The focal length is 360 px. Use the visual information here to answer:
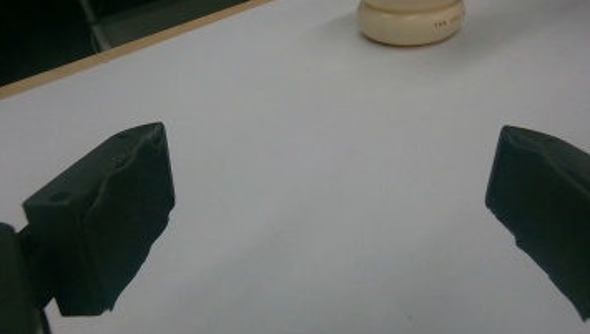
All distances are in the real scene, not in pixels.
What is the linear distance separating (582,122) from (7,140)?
0.429 m

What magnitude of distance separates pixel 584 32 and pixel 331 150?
0.285 m

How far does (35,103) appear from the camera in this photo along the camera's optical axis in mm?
346

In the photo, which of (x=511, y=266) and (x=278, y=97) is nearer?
(x=511, y=266)

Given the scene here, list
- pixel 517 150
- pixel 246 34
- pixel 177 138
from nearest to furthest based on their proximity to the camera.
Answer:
1. pixel 517 150
2. pixel 177 138
3. pixel 246 34

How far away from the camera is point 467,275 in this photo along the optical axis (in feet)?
0.525

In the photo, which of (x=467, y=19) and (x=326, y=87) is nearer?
(x=326, y=87)

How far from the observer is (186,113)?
296 millimetres

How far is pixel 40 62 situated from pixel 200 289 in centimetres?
188.7

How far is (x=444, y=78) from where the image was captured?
11.37 inches

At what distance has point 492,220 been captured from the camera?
0.592 ft

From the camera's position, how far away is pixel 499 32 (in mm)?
342

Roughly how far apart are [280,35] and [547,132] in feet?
0.927

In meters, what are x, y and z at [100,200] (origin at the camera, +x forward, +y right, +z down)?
(0.068, -0.036, 0.006)

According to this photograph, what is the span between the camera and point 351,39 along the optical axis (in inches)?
14.75

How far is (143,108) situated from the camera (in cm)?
31.2

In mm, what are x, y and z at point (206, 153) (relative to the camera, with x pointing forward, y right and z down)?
(253, -61, -9)

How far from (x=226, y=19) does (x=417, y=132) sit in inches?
12.99

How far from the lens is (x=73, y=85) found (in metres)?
0.367

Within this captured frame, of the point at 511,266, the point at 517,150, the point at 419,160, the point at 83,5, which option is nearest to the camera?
the point at 517,150

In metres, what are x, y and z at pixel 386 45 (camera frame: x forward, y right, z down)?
(0.350, 0.090, -0.120)

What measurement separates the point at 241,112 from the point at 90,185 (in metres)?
0.226

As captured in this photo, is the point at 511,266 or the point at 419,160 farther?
the point at 419,160
